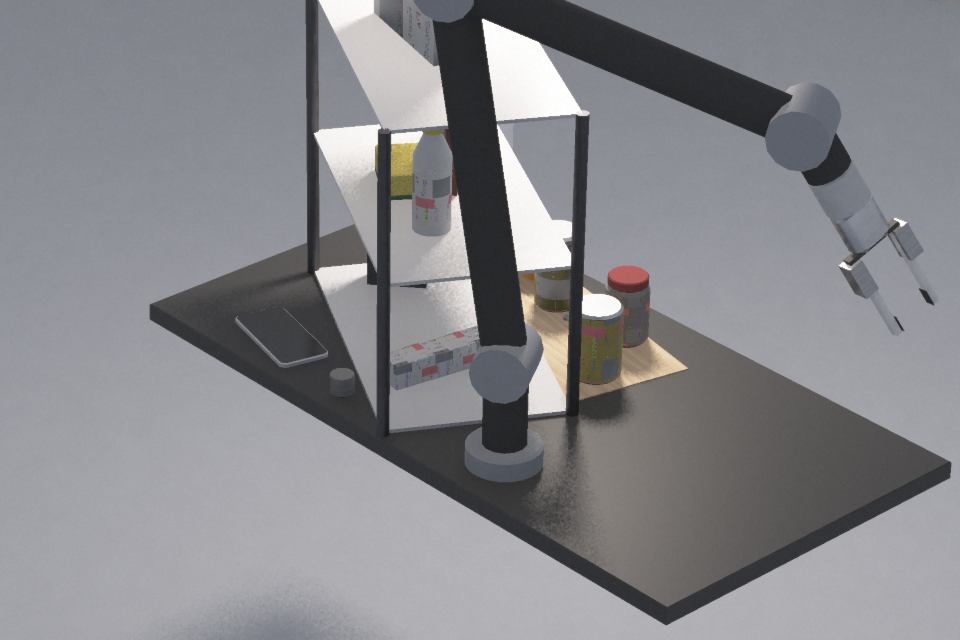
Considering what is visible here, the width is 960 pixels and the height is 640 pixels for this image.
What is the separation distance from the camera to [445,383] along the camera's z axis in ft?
16.144

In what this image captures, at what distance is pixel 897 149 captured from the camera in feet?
24.118

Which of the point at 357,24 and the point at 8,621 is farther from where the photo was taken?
the point at 8,621

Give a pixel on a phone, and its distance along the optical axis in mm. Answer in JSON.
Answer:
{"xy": [281, 337], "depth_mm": 5026}

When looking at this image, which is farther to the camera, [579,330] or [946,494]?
[946,494]

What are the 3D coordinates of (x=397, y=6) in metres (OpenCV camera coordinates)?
(-0.114, -0.432, 4.836)

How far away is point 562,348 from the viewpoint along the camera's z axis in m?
5.026

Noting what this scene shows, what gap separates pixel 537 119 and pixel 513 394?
1.195 ft

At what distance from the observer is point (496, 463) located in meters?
4.685

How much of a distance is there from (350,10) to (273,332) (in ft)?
1.575

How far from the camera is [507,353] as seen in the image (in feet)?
15.128

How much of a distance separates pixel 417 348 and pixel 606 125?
2.566m

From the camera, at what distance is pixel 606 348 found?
4.905 meters

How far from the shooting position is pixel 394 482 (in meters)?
6.146

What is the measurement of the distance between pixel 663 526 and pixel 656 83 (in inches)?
24.43

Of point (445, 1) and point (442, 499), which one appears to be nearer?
point (445, 1)

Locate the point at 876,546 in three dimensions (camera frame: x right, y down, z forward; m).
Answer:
(0.676, 0.386, 5.990)

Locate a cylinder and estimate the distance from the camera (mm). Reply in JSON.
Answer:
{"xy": [342, 382], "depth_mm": 4883}

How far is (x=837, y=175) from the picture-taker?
14.272 feet
